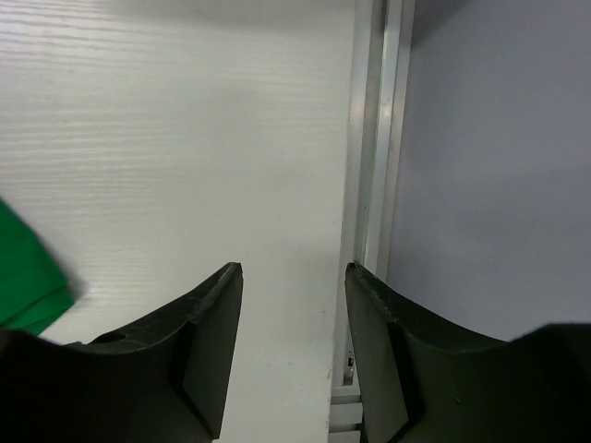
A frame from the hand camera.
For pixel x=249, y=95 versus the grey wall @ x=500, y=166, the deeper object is pixel x=249, y=95.
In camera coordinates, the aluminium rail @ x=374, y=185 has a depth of 257 mm.
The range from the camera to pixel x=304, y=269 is 244 mm.
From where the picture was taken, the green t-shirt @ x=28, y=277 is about 214 mm away.
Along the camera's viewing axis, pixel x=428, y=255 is 238 mm out.
